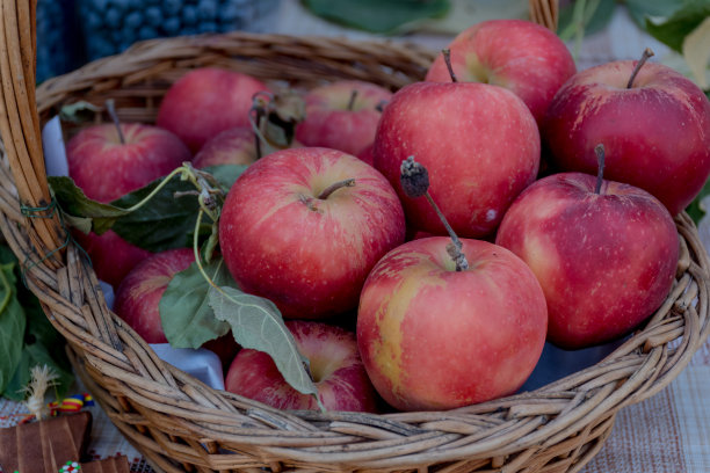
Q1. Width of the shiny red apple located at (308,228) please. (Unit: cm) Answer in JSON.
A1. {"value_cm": 7.5}

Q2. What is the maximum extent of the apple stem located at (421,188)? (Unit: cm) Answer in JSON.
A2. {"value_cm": 4.5}

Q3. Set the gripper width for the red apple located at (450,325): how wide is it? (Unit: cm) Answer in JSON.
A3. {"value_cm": 7.2}

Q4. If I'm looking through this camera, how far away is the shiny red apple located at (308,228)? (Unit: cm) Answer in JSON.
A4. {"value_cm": 44.8}

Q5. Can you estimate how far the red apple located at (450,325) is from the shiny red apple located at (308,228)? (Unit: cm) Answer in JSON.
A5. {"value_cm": 7.4}

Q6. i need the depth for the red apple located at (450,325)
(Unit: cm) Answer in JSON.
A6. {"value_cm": 41.2}

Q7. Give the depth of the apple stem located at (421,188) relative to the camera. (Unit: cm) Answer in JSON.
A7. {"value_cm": 40.0}

